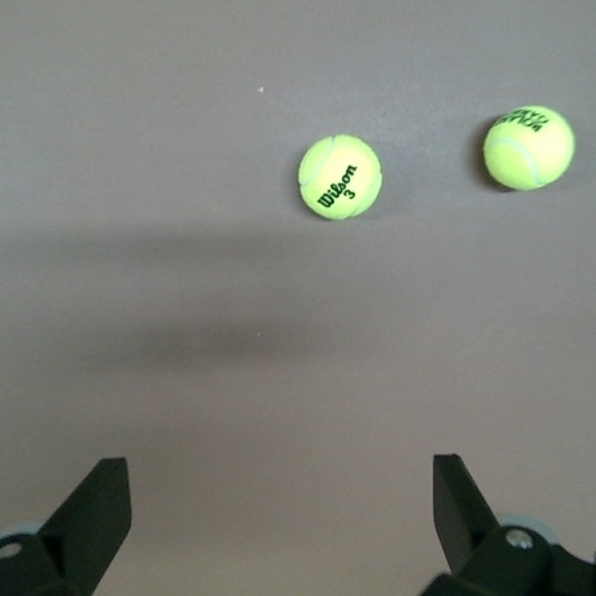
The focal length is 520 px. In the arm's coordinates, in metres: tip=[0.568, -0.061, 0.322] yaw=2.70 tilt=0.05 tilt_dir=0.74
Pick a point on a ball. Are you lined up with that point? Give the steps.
Ball: pixel (528, 149)
Going straight down, the gripper lands at: (306, 288)
Offset right in the picture ≈ 0.174 m
Offset up in the picture ≈ 0.118 m
Picture right, in the arm's axes = (cos(yaw), sin(yaw)) = (cos(2.70), sin(2.70)) = (-0.904, 0.427)
Picture up, in the arm's axes = (-sin(yaw), cos(yaw)) = (-0.427, -0.904)
Move = offset right × picture right + offset up × picture up = 0.174 × (-0.904, 0.427) + 0.118 × (-0.427, -0.904) = (-0.208, -0.032) m
Target = tip + move = (0.568, -0.061) + (-0.208, -0.032) = (0.360, -0.093) m
Distance to move = √((-0.208)² + (-0.032)²) = 0.210 m
Lined up (within 0.02 m)? 0.210 ≥ 0.02, so no
